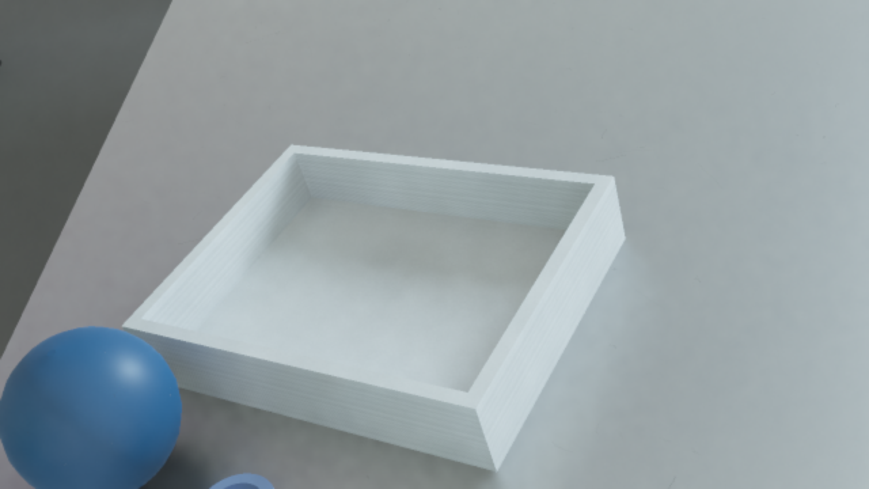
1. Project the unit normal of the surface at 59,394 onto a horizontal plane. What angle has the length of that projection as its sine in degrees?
34 degrees
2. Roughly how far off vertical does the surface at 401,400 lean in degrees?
0 degrees
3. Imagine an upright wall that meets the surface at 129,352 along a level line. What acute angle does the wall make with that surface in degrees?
40 degrees
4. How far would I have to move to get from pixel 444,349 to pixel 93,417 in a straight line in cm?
14 cm
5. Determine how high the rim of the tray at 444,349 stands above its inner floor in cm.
3 cm
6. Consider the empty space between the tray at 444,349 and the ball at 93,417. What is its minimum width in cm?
1 cm
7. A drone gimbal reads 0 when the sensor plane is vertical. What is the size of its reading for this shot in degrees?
37 degrees
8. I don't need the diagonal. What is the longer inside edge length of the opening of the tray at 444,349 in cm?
16 cm
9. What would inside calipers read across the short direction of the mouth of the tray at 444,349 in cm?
12 cm
